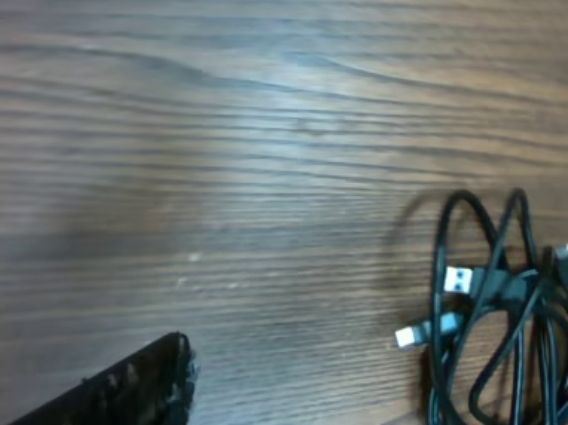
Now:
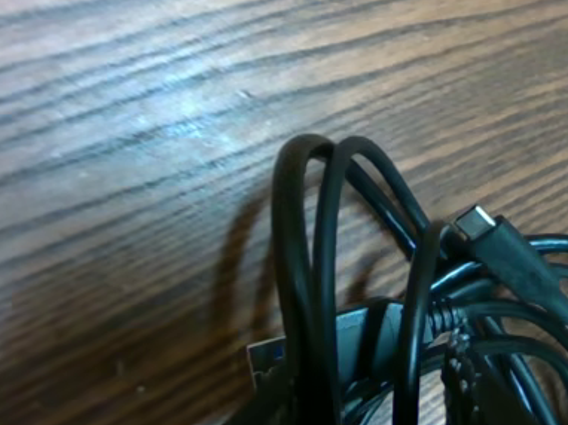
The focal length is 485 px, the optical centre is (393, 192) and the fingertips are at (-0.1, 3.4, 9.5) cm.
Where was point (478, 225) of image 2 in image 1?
[564, 254]
